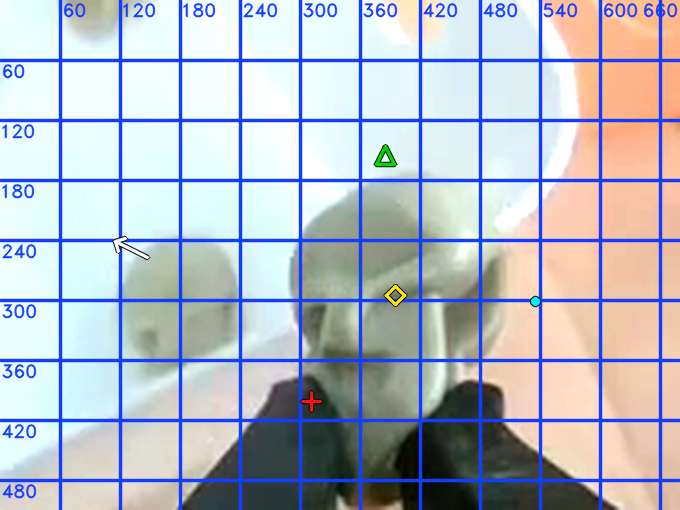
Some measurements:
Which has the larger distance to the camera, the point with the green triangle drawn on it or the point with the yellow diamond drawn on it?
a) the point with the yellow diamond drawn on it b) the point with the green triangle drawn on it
b
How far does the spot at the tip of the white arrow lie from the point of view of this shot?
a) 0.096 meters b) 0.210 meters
b
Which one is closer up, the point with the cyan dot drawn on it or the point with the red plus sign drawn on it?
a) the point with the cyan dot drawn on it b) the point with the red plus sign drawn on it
b
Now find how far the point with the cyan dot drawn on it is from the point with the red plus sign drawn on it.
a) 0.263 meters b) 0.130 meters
b
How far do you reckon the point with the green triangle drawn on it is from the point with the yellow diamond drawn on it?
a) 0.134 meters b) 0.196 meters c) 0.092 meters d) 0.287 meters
c
